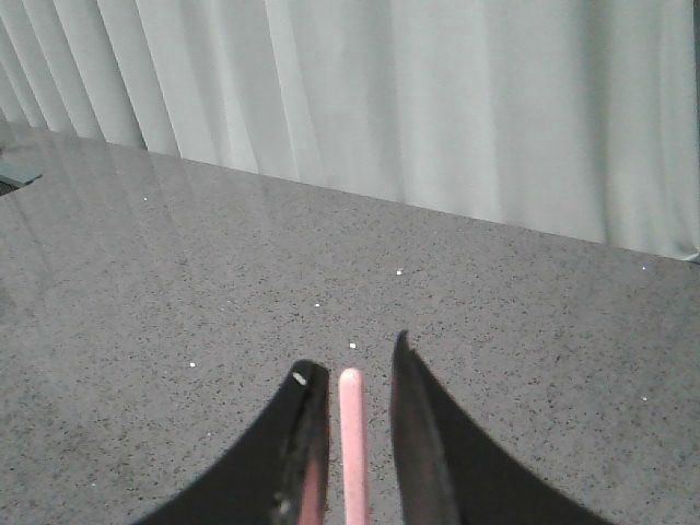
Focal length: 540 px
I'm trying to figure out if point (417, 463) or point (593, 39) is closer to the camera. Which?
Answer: Point (417, 463).
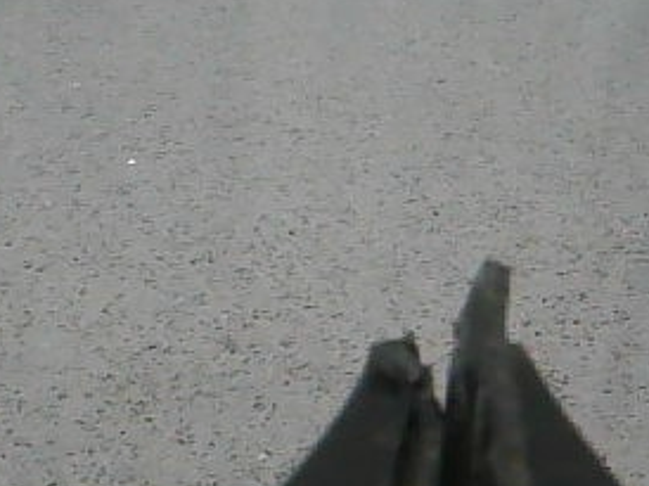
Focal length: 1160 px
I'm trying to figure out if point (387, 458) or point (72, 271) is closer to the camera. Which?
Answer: Point (387, 458).
